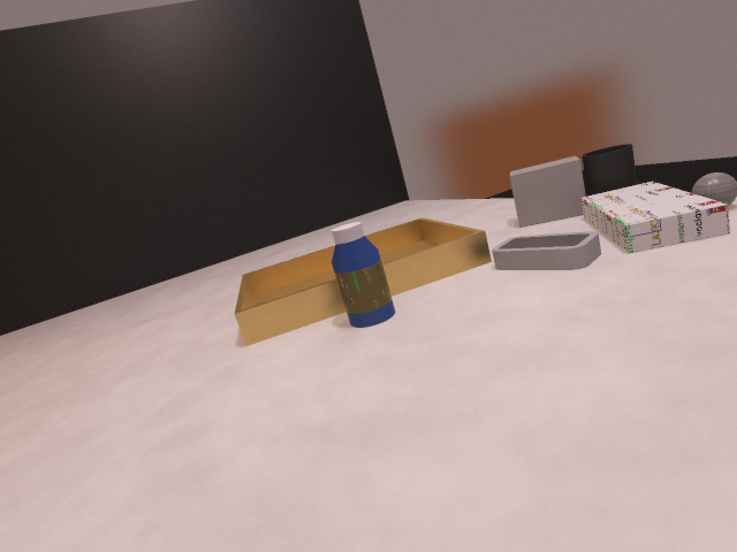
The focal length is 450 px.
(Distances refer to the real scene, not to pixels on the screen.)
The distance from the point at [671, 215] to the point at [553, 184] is 8.3 in.
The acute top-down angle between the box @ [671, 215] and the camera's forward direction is 16°.
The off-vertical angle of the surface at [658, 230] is 0°.
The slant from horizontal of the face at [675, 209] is 2°.
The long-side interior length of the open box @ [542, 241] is 3.4 in.
